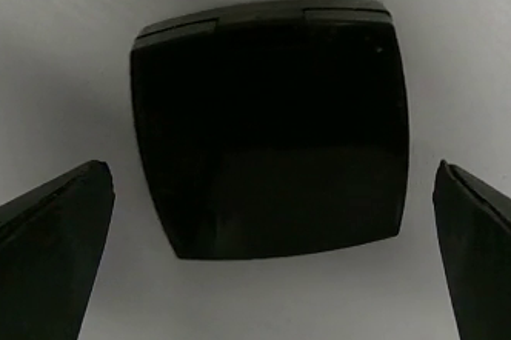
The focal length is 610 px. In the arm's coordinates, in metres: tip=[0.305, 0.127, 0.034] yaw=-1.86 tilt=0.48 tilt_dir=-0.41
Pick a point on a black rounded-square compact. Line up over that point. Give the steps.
Black rounded-square compact: at (270, 128)
Where the gripper would land: (271, 169)
Offset right in the picture ≈ 0.000 m
Offset up in the picture ≈ 0.011 m
Picture right, in the arm's axes = (cos(yaw), sin(yaw)) = (cos(-1.86), sin(-1.86)) = (-0.285, -0.958)
Picture up, in the arm's axes = (-sin(yaw), cos(yaw)) = (0.958, -0.285)
Move = offset right * picture right + offset up * picture up = 0.000 * (-0.285, -0.958) + 0.011 * (0.958, -0.285) = (0.011, -0.003) m
New position = tip + move = (0.305, 0.127) + (0.011, -0.003) = (0.316, 0.124) m
Distance to move = sqrt(0.011^2 + (-0.003)^2) = 0.011 m
Lined up already (within 0.02 m)? 0.011 < 0.02, so yes
